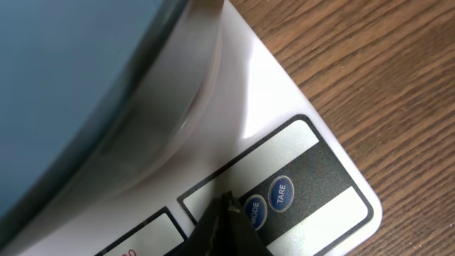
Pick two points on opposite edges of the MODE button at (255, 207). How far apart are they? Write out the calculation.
True span ≈ 1.3 cm
Endpoints: (250, 196), (264, 223)
Apparent span = sqrt((264 - 250)^2 + (223 - 196)^2) = 30 px
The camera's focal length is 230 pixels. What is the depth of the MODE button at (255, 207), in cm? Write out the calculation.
Distance = focal length * true span / apparent span = 230 * 1.3 / 30 = 10.0 cm
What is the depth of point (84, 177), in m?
0.100
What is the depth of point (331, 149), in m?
0.101
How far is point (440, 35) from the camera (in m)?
0.122
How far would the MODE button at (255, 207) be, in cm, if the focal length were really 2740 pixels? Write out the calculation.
Distance = focal length * true span / apparent span = 2740 * 1.3 / 30 = 118.7 cm
